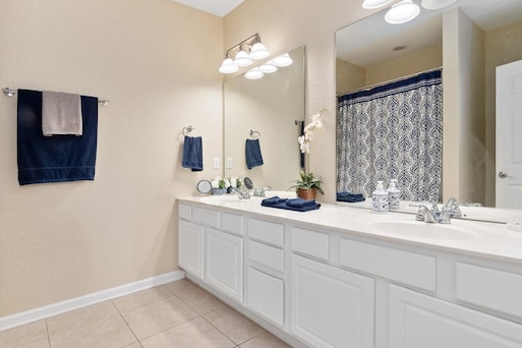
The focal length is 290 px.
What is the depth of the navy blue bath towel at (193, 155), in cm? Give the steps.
Edges: (192, 136), (192, 171)
Actual size ≈ 33.8 cm
Apparent size = 171 − 136 = 35 px
Depth = focal length × actual size / apparent size = 290 × 33.8 / 35 = 280.1 cm
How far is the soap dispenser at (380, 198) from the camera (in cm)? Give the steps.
Edges: (379, 180), (381, 212)
Actual size ≈ 19.2 cm
Apparent size = √((381 − 379)² + (212 − 180)²) = 32 px
Depth = focal length × actual size / apparent size = 290 × 19.2 / 32 = 174.0 cm
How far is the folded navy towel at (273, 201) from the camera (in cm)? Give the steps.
Edges: (260, 203), (286, 198)
Actual size ≈ 18.8 cm
Apparent size = √((286 − 260)² + (203 − 198)²) = 26 px
Depth = focal length × actual size / apparent size = 290 × 18.8 / 26 = 209.7 cm
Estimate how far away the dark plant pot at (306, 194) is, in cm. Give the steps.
Edges: (296, 192), (317, 193)
Actual size ≈ 15.3 cm
Apparent size = √((317 − 296)² + (193 − 192)²) = 21 px
Depth = focal length × actual size / apparent size = 290 × 15.3 / 21 = 211.3 cm
